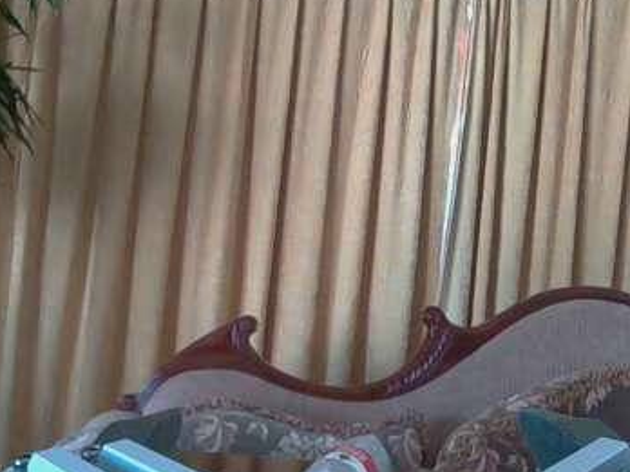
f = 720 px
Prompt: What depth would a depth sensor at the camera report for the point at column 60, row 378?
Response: Roughly 2.62 metres.

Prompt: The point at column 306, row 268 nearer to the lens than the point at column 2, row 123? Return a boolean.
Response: False

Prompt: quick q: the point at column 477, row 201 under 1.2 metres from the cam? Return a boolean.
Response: False

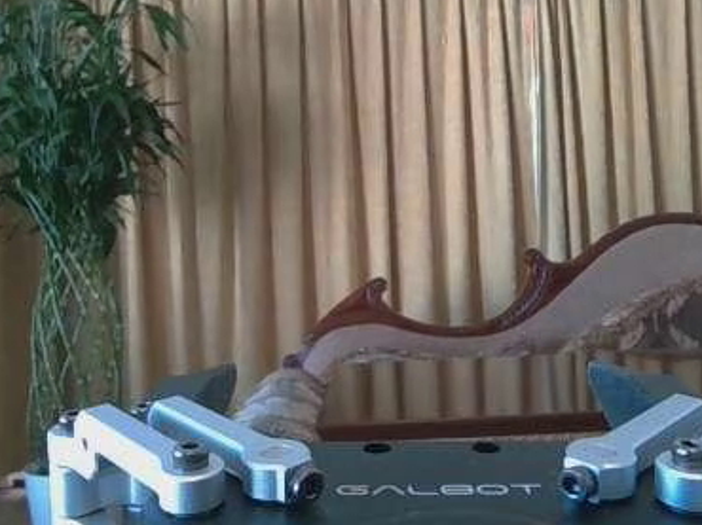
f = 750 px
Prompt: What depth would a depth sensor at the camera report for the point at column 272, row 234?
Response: Roughly 3.25 metres.

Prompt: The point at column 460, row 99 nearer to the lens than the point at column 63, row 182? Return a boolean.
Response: False

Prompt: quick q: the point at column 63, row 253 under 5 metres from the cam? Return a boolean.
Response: True

